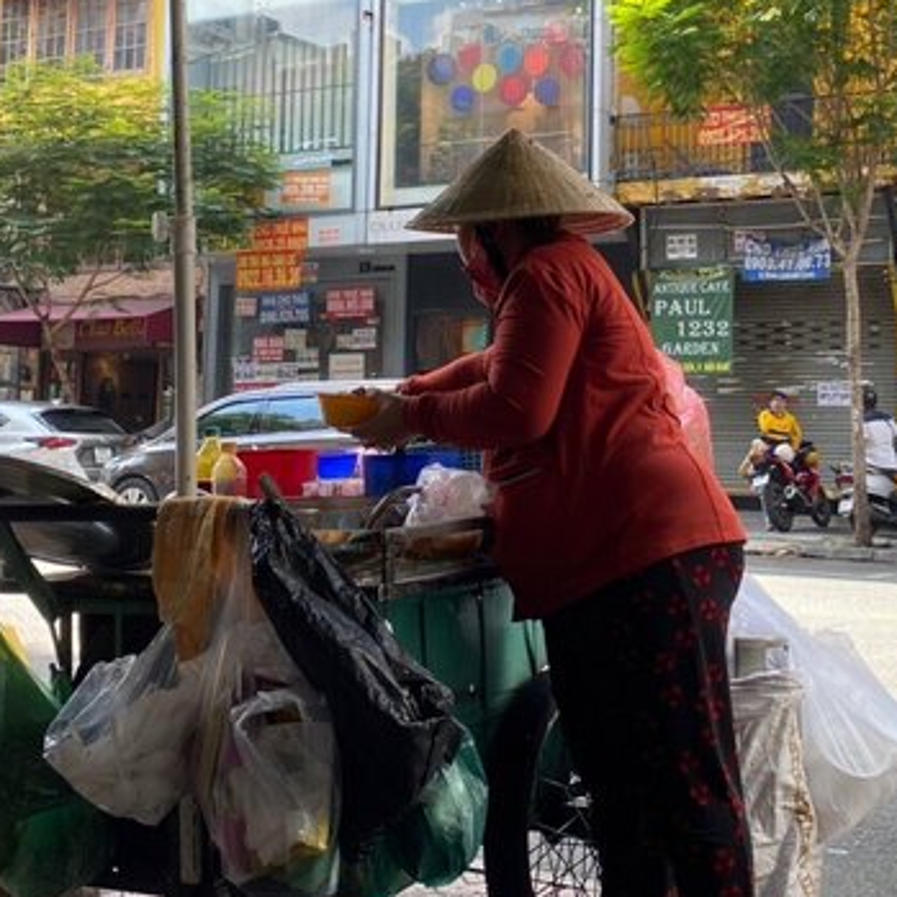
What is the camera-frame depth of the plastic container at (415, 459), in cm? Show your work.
Opposite edges: (362, 477), (481, 462)
Actual span across the line of sight ≈ 30.3 cm
Span in the image = √((481 − 362)² + (477 − 462)²) = 120 px
Focal length ≈ 1370 px
Depth = focal length × actual span / span in the image = 1370 × 30.3 / 120 = 345.9 cm
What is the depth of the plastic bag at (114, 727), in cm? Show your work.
Opposite edges: (197, 662), (93, 806)
Actual span across the line of sight ≈ 29.2 cm
Span in the image = √((197 − 93)² + (806 − 662)²) = 178 px
Depth = focal length × actual span / span in the image = 1370 × 29.2 / 178 = 224.7 cm
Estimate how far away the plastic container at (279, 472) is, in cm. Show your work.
Opposite edges: (238, 455), (318, 455)
Actual span across the line of sight ≈ 21.5 cm
Span in the image = 318 − 238 = 80 px
Depth = focal length × actual span / span in the image = 1370 × 21.5 / 80 = 368.2 cm
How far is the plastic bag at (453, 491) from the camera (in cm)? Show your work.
Opposite edges: (408, 500), (490, 500)
Actual span across the line of sight ≈ 16.8 cm
Span in the image = 490 − 408 = 82 px
Depth = focal length × actual span / span in the image = 1370 × 16.8 / 82 = 280.7 cm
